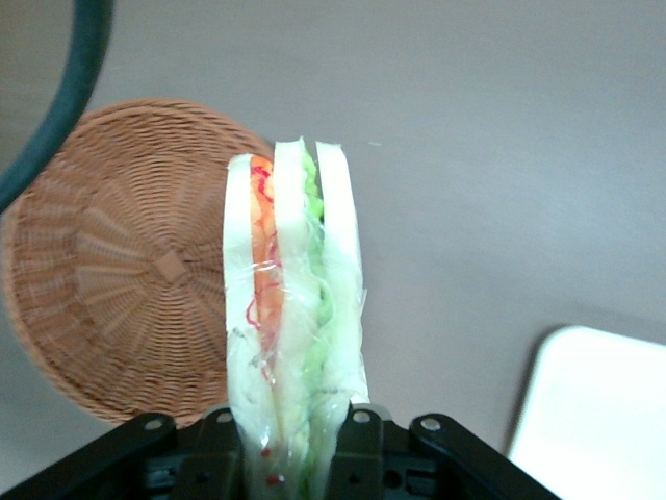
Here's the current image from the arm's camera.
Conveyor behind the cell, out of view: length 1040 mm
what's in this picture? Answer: A gripper is holding a wrapped sandwich over a grey surface, with a round woven basket on the left and part of a white object at the lower right.
Distance of the basket at (116, 282) from the lens? Tell me briefly. Answer: 396 mm, roughly.
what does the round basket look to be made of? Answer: Woven wicker
Depth to the tray at (598, 418), please. Tell me briefly. Answer: Maybe 366 mm.
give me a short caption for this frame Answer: Gripper holding a wrapped sandwich
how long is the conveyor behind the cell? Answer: The conveyor is 1040 mm long.
Need depth of the sandwich at (292, 314) from the camera. Tell me briefly. Answer: About 130 mm from the camera.
